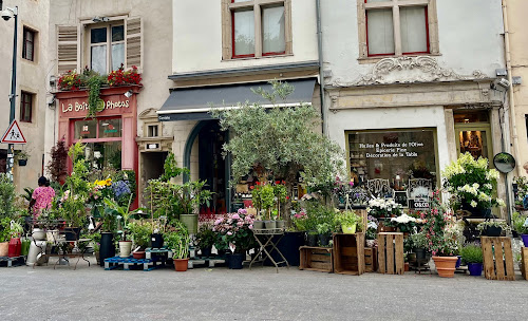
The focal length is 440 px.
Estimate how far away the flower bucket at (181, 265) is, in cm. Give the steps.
Opposite edges: (173, 264), (188, 264)
Physical size ~ 26.0 cm
Size in the image = 188 - 173 = 15 px
Distance = focal length * physical size / size in the image = 440 * 26.0 / 15 = 762.7 cm
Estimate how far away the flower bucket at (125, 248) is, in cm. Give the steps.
Opposite edges: (125, 240), (125, 257)
Physical size ~ 31.9 cm
Size in the image = 257 - 240 = 17 px
Distance = focal length * physical size / size in the image = 440 * 31.9 / 17 = 825.6 cm
